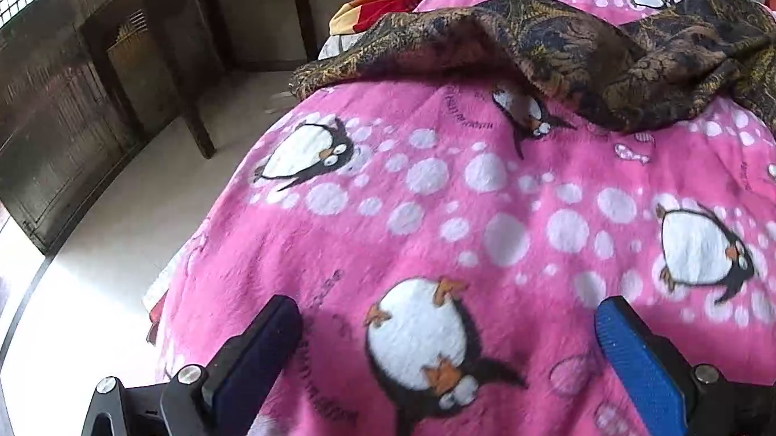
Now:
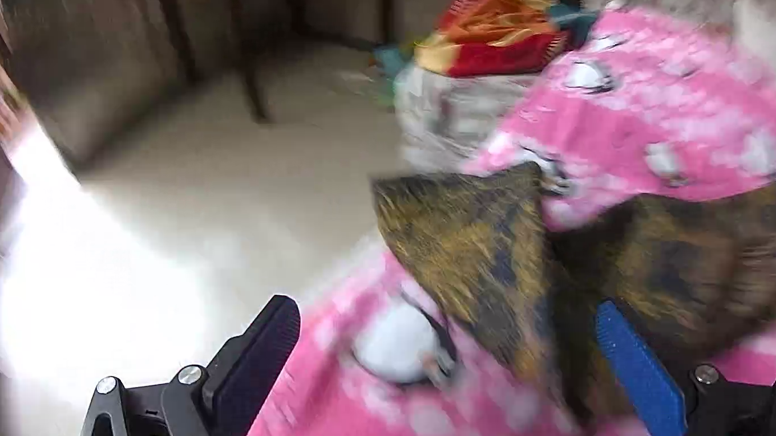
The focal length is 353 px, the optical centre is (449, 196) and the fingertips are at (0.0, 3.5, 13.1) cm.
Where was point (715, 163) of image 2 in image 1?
[601, 5]
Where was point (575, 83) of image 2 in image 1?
out of view
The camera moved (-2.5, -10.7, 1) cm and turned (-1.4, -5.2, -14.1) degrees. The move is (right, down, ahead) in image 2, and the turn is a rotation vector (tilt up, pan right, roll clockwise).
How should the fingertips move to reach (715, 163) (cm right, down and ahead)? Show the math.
Same point in image 1: (601, 5)
Lens distortion: too large to triangulate
Estimated depth ≈ 23.1 cm
Right of the camera ≈ 22.2 cm
Down from the camera ≈ -2.7 cm
From the fingertips = (right, down, depth) - fingertips = (22.2, -2.7, 23.1) - (0.0, 3.5, 13.1) = (22.2, -6.2, 10.0) cm
Between the fingers? no
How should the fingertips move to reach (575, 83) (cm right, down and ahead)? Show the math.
Same point in image 1: out of view, so can't triangulate
Estimated depth ≈ 29.9 cm
Right of the camera ≈ 11.7 cm
Down from the camera ≈ -10.4 cm
From the fingertips = (right, down, depth) - fingertips = (11.7, -10.4, 29.9) - (0.0, 3.5, 13.1) = (11.7, -13.9, 16.8) cm
Between the fingers? no
